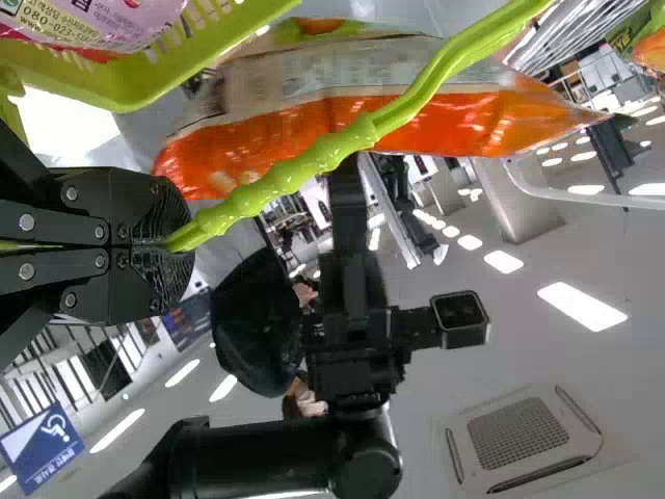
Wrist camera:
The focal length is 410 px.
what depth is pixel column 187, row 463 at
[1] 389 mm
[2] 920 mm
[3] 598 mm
1

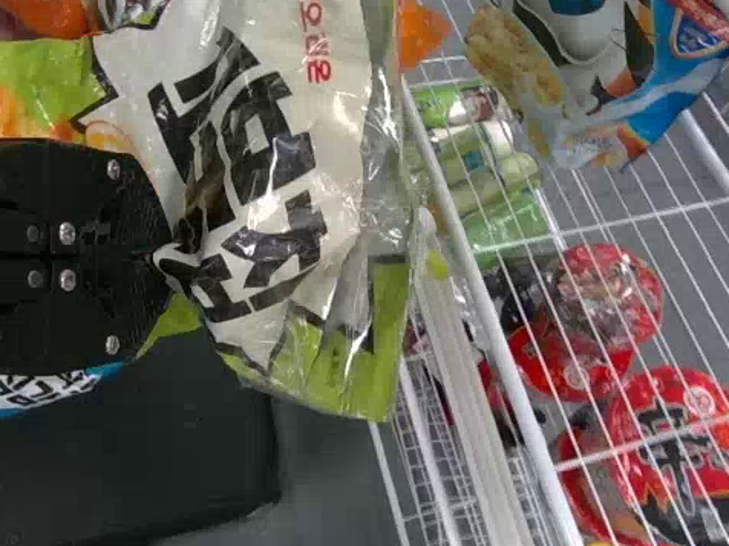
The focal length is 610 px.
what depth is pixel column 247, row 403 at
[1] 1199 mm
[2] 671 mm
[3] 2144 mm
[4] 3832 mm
2

